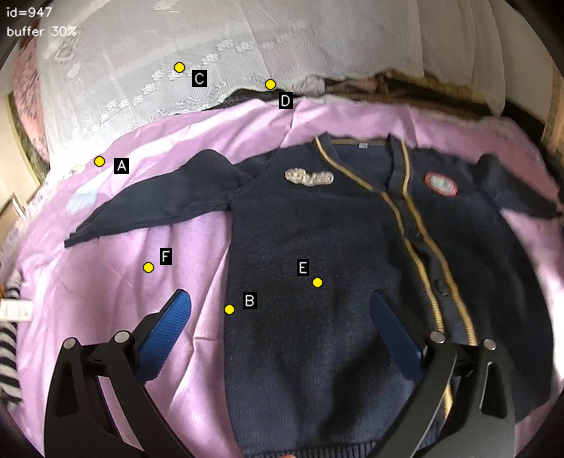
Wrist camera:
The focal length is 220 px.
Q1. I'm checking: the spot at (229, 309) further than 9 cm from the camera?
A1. yep

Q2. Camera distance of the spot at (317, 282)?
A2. 15.5 cm

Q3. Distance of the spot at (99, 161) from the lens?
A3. 44.9 cm

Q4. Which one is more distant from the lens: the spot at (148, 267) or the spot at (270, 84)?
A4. the spot at (270, 84)

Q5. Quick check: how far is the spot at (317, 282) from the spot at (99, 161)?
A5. 67.4 cm

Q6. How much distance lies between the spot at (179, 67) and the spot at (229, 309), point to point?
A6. 68.8 cm

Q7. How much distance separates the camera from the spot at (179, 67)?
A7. 46.2 cm

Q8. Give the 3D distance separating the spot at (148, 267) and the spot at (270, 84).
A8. 58.2 cm

